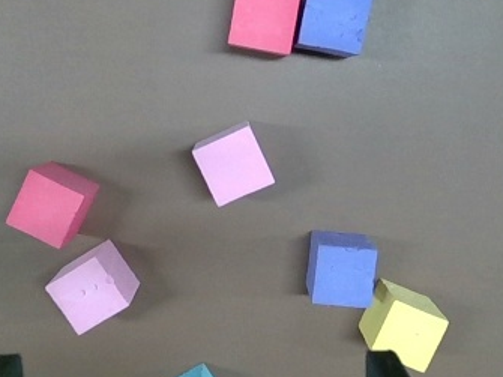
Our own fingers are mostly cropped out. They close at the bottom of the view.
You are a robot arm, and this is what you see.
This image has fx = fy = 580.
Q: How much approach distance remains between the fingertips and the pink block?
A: 38.4cm
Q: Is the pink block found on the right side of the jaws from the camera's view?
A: yes
